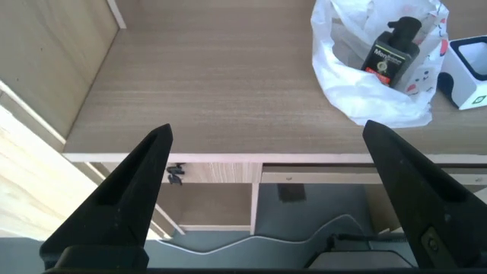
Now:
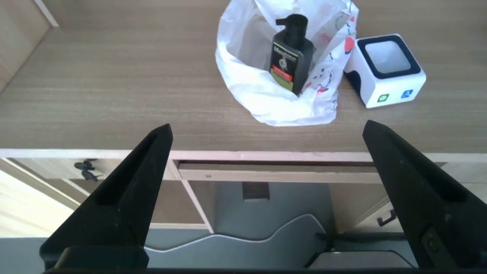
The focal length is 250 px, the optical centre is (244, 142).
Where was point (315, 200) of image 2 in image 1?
[352, 201]
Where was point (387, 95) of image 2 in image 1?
[484, 97]
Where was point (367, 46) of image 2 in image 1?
[460, 47]
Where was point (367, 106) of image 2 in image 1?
[461, 107]
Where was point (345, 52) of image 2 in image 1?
[440, 54]
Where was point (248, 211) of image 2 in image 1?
[286, 213]
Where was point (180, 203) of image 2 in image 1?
[221, 205]
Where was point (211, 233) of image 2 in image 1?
[251, 234]
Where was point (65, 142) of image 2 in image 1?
hidden
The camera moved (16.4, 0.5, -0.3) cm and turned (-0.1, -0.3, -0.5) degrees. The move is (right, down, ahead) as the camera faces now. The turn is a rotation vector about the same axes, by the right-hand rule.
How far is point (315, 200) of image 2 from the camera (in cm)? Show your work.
Match in image 1: (352, 201)
Lens distortion: small
Without the rotation = (352, 201) rotated by (0.1, 0.3, 0.5) degrees = (353, 202)
Shift in x = 353 - 315 = 38 px
Pixels from centre = 353 - 244 = 109 px
Depth = (focal length * move right - pixels from centre * move ahead) / shift = (250 * 16.4 - 109 * (-0.3)) / 38 = (4100 - (-32.7)) / 38 = 4132.7 / 38 = 108.8 cm
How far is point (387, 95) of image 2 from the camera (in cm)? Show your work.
Match in image 1: (484, 97)
Lens distortion: small
Without the rotation = (484, 97) rotated by (0.1, 0.3, 0.5) degrees = (487, 98)
Shift in x = 487 - 387 = 100 px
Pixels from centre = 487 - 244 = 243 px
Depth = (focal length * move right - pixels from centre * move ahead) / shift = (250 * 16.4 - 243 * (-0.3)) / 100 = (4100 - (-72.9)) / 100 = 4172.9 / 100 = 41.7 cm
